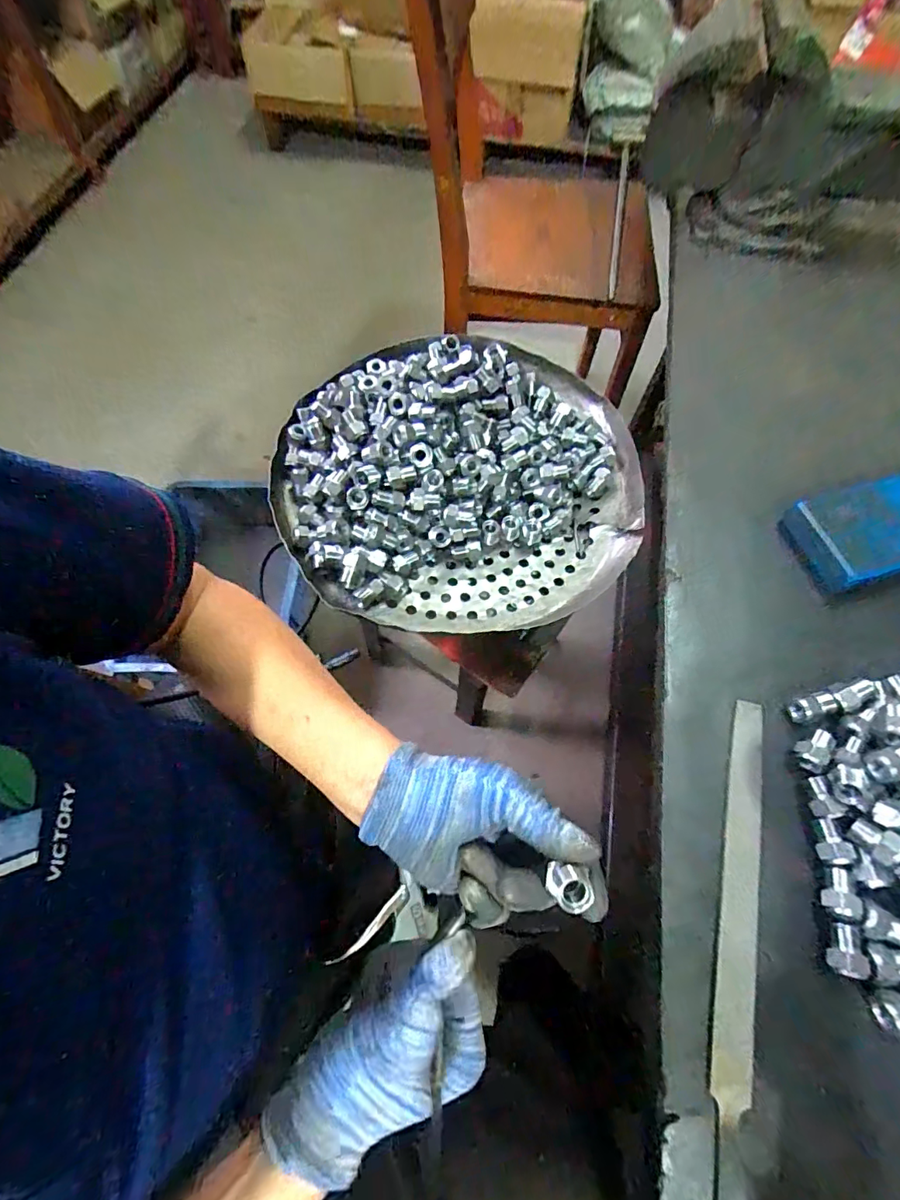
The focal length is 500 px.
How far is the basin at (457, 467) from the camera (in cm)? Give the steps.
Edge pixels: (270, 484), (643, 484)
Physical size ≈ 38.9 cm
Size in the image = 643 - 270 = 373 px
Distance = focal length · physical size / size in the image = 500 · 38.9 / 373 = 52.1 cm
